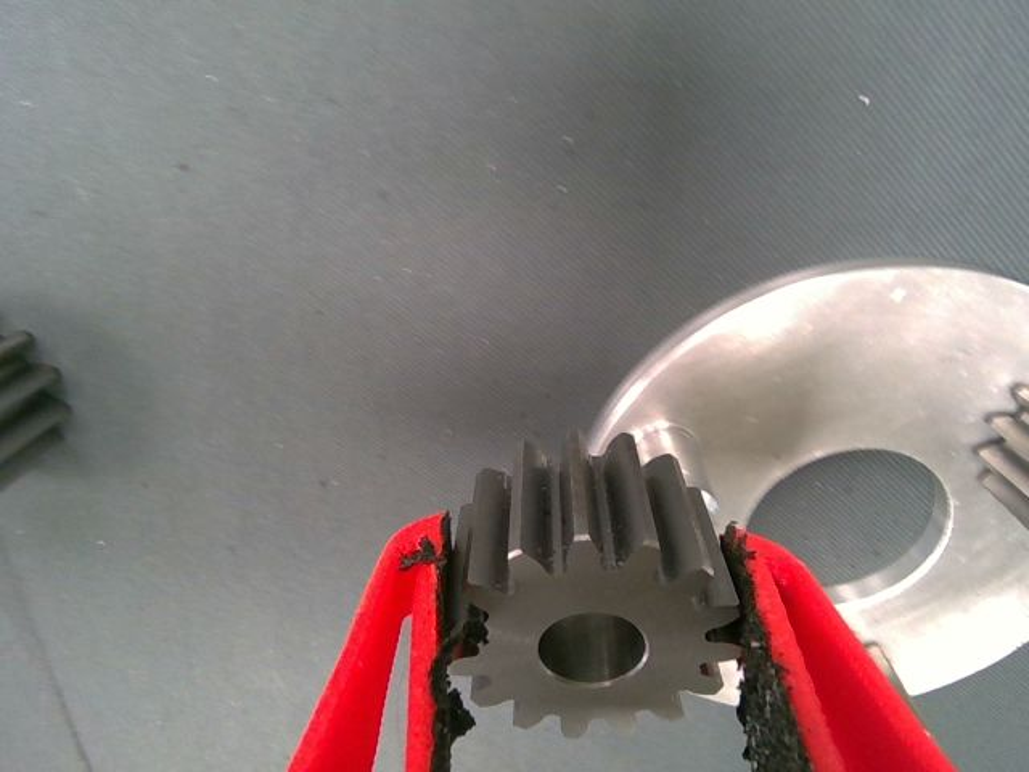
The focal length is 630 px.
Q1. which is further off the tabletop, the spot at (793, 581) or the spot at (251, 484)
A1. It's the spot at (793, 581).

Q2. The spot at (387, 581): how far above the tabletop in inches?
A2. Its height is 3.1 inches.

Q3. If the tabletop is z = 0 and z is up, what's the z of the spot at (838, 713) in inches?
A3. Its height is 3.5 inches.

